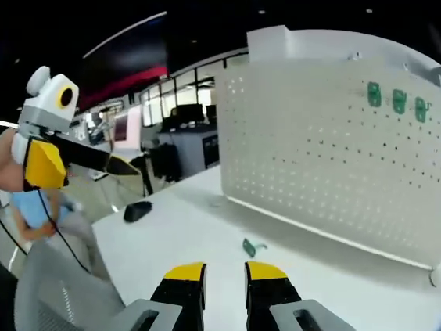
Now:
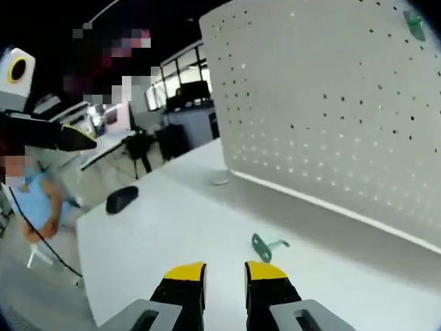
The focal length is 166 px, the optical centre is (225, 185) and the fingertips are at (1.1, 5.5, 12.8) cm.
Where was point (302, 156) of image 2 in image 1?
[287, 188]
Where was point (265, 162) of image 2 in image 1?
[255, 191]
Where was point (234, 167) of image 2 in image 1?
[229, 194]
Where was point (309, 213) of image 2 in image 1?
[291, 232]
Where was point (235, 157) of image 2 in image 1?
[231, 185]
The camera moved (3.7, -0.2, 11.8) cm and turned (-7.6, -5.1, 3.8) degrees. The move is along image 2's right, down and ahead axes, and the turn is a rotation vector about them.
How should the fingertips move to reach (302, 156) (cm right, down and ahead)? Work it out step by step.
Match in image 1: (287, 188)
Lens distortion: small
Corrected for the turn = (287, 188) rotated by (7.6, 5.1, -3.8) degrees = (304, 161)
Parallax in y = 161 − 156 = 5 px, too small to triangulate
Estimated depth ≈ 23.8 cm
Right of the camera ≈ 12.1 cm
Down from the camera ≈ -4.6 cm
Offset = (right, down, depth) − fingertips = (12.1, -4.6, 23.8) − (1.1, 5.5, 12.8) = (11.0, -10.1, 11.0) cm
Is that point where the fingertips would close? no
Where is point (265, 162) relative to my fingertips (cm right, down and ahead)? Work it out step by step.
Match in image 1: (255, 191)
Lens distortion: small
Corrected for the turn = (255, 191) rotated by (7.6, 5.1, -3.8) degrees = (270, 166)
Parallax in x = 270 − 265 = 5 px, too small to triangulate
Estimated depth ≈ 30.0 cm
Right of the camera ≈ 7.5 cm
Down from the camera ≈ -4.3 cm
Offset = (right, down, depth) − fingertips = (7.5, -4.3, 30.0) − (1.1, 5.5, 12.8) = (6.4, -9.8, 17.2) cm
Is that point where the fingertips would close? no
